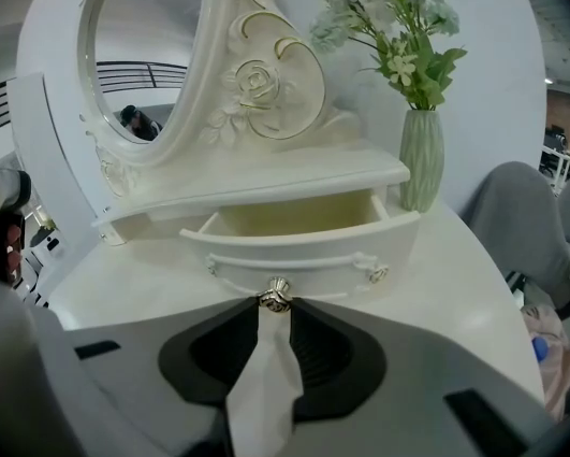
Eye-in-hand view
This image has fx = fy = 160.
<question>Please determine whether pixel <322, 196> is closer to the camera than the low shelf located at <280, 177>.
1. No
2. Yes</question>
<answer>2</answer>
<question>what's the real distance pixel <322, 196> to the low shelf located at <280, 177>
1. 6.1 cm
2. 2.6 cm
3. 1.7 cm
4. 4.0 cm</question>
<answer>4</answer>
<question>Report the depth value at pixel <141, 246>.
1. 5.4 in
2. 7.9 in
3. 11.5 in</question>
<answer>3</answer>
